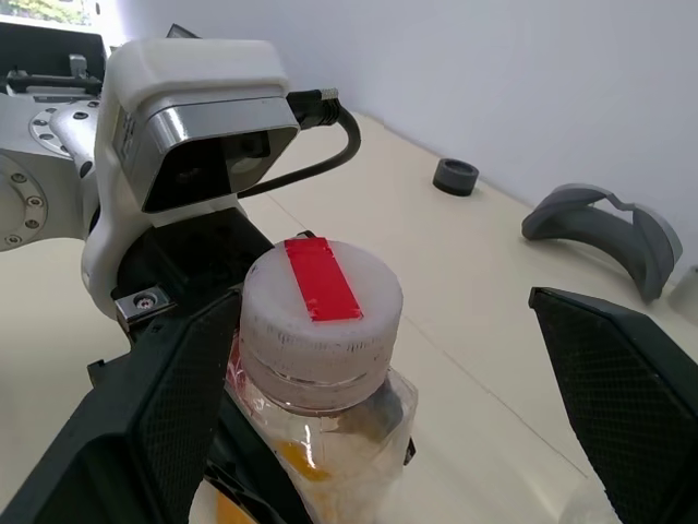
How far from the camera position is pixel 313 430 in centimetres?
10.6

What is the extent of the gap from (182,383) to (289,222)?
0.395 metres

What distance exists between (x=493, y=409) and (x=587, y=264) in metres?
0.305

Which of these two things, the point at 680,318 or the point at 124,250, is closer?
the point at 124,250

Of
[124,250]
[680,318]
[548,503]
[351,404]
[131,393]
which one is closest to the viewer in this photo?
[131,393]

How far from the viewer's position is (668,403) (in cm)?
6.2

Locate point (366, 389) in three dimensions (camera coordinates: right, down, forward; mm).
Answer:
(7, 31, 105)

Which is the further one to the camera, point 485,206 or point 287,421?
point 485,206

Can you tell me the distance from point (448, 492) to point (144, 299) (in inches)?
8.34

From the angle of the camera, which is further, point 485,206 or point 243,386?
point 485,206

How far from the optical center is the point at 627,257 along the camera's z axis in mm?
481

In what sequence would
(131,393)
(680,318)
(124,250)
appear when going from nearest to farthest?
(131,393) → (124,250) → (680,318)

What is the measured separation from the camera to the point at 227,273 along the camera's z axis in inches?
5.50

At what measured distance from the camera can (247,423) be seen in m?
0.114

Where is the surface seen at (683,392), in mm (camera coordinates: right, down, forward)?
(49, 19, 61)

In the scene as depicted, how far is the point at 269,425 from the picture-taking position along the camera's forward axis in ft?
0.354

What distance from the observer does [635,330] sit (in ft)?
0.237

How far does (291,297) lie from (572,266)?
50.6 cm

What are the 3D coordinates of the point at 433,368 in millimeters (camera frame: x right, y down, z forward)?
(73, 82, 333)

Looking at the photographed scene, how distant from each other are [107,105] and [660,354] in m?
0.127

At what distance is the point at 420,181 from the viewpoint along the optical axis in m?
0.648

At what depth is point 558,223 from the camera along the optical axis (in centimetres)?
51.4
